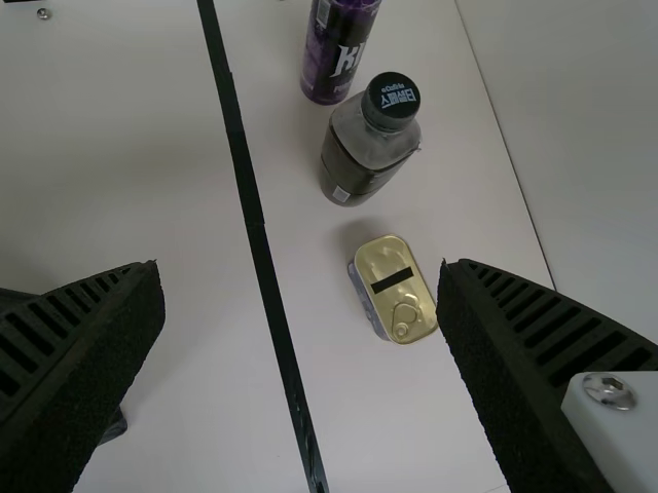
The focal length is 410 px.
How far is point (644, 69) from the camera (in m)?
0.322
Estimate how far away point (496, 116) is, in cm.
49.3
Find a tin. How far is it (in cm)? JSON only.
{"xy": [396, 293], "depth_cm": 37.7}
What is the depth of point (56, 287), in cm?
37.3
